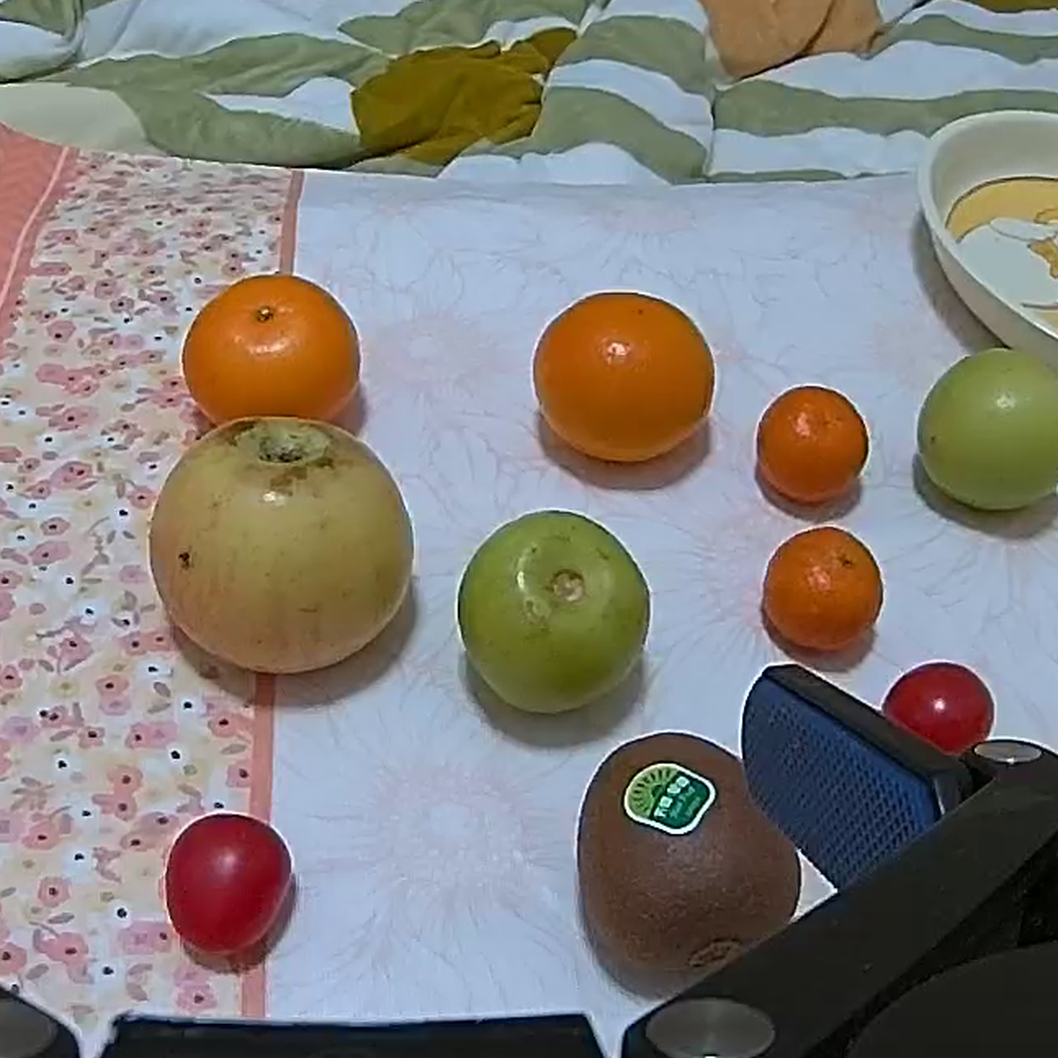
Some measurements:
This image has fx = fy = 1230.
Which of the two, the kiwi or the green apple at <555, 596>, is further from the camera? Reply in plain English. Seen from the camera, of the kiwi and the green apple at <555, 596> the further one is the green apple.
the green apple at <555, 596>, width
Use mm. Reply in plain English. Side to side, the width of the green apple at <555, 596> is about 50 mm.
What's the depth of the red tomato at <228, 862> in this frame (mm)? Reply in plain English. The distance between the lens and the red tomato at <228, 862> is 276 mm.
